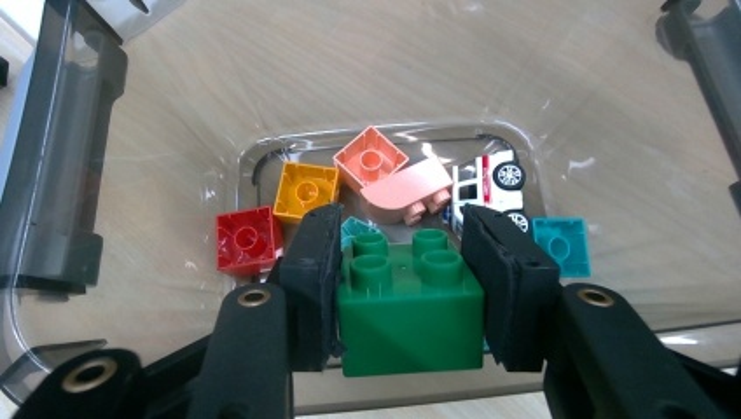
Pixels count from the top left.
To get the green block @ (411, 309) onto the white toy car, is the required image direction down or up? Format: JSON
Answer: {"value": "up"}
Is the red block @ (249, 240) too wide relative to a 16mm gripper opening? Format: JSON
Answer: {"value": true}
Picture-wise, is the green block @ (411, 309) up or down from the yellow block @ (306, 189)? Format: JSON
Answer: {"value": "down"}
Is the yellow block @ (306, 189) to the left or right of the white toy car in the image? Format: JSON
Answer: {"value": "left"}
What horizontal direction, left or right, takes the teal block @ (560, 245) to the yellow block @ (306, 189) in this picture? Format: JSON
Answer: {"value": "left"}
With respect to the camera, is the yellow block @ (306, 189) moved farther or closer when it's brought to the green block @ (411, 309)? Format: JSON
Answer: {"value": "closer"}
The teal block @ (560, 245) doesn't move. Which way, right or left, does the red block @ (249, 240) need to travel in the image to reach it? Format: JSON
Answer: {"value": "right"}
